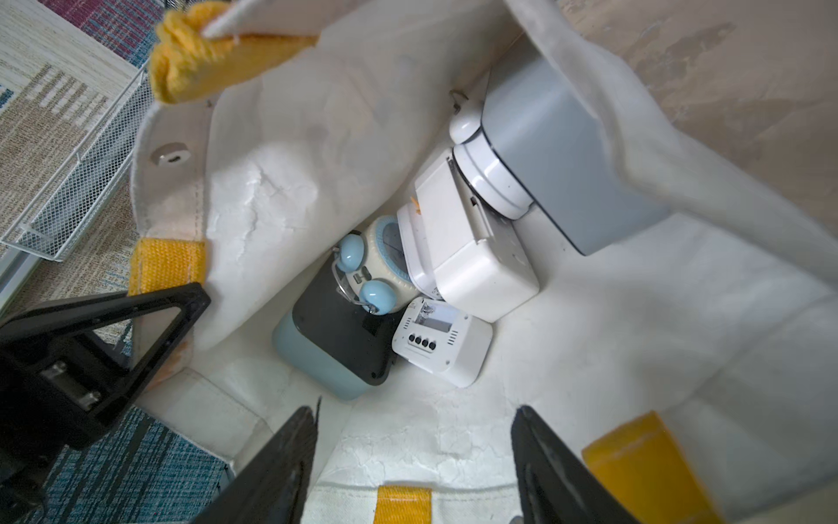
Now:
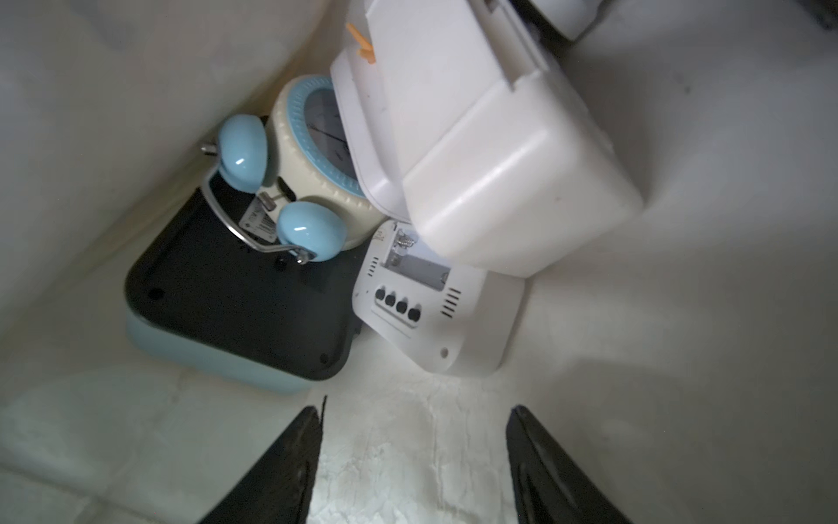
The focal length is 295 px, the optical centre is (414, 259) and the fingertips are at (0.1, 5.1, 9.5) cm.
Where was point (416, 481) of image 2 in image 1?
[425, 442]
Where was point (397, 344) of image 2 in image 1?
[420, 362]
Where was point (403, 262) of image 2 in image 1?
[426, 321]
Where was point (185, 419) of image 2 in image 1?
[293, 396]
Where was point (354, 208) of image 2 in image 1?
[402, 287]
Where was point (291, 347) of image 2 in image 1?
[357, 364]
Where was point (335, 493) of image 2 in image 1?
[376, 451]
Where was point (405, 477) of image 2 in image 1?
[419, 441]
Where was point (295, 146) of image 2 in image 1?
[377, 252]
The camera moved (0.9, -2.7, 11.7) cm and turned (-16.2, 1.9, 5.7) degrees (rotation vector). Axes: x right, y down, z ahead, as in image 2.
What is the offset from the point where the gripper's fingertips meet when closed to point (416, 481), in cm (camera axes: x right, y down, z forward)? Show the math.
In image 1: (425, 442)
Lens distortion: small
Corrected for the turn = (425, 442) rotated by (16.2, -1.9, -5.7) degrees = (427, 340)
Disparity in y = 340 - 481 = -141 px
Pixels from centre = 340 - 259 = 81 px
Depth = (focal length * move down - pixels from centre * move ahead) / disparity = (295 * (-2.7) - 81 * 11.7) / (-141) = (-796.5 - 947.7) / (-141) = -1744.2 / (-141) = 12.4 cm
Right of the camera ~ 0.1 cm
Down from the camera ~ 8.8 cm
Offset = (right, down, depth) - fingertips = (0.1, 8.8, 12.4) - (0.1, 5.1, 9.5) = (0.0, 3.7, 2.9) cm
Between the fingers? no
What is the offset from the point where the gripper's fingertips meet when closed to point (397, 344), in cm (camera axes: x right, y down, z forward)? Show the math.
In image 1: (420, 362)
Lens distortion: small
Corrected for the turn = (420, 362) rotated by (16.2, -1.9, -5.7) degrees = (416, 274)
Disparity in y = 274 - 344 = -70 px
Pixels from centre = 274 - 259 = 15 px
Depth = (focal length * move down - pixels from centre * move ahead) / disparity = (295 * (-2.7) - 15 * 11.7) / (-70) = (-796.5 - 175.5) / (-70) = -972 / (-70) = 13.9 cm
Right of the camera ~ -0.8 cm
Down from the camera ~ 3.7 cm
Offset = (right, down, depth) - fingertips = (-0.8, 3.7, 13.9) - (0.1, 5.1, 9.5) = (-0.9, -1.4, 4.4) cm
Between the fingers? no
